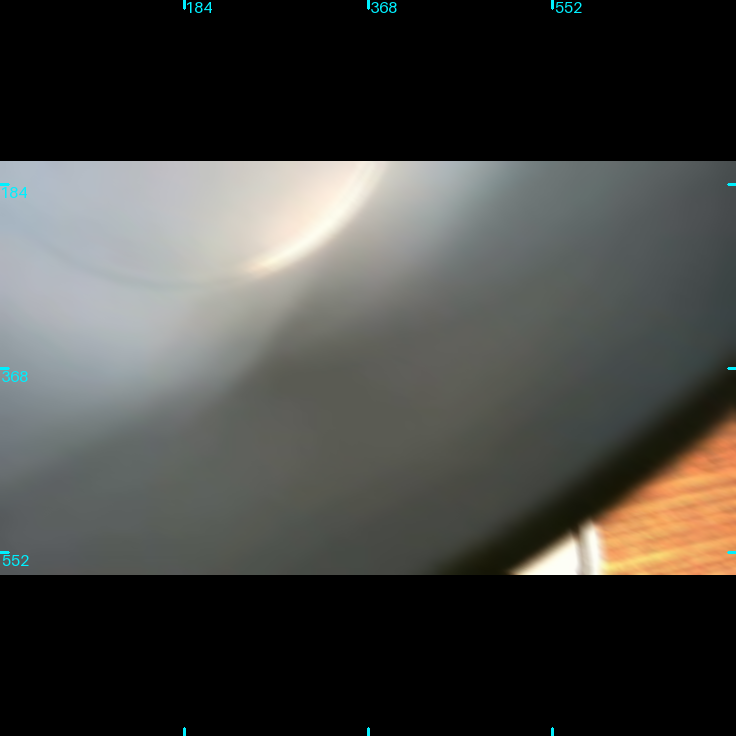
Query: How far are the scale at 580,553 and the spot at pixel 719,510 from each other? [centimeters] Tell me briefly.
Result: About 5.6 centimeters, straight-line.
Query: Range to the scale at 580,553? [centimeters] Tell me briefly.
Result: Roughly 10.0 centimeters from the viewpoint.
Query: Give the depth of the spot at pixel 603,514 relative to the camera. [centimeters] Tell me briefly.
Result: 11.4 centimeters, roughly.
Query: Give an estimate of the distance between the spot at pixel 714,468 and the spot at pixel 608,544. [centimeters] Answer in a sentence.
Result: That's roughly 4.1 centimeters.
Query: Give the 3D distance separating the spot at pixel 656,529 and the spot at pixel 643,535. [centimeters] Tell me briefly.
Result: Around 0.5 centimeters, point to point.
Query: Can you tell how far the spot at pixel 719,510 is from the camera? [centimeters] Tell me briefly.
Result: 11.6 centimeters from the camera.
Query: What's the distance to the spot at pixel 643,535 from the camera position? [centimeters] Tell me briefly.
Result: About 11.5 centimeters from the camera.
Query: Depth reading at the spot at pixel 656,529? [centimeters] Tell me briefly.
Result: About 11.6 centimeters from the camera.
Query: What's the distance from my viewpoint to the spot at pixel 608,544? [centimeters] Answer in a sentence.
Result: That's 11.6 centimeters.
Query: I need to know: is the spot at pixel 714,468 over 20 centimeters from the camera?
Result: no
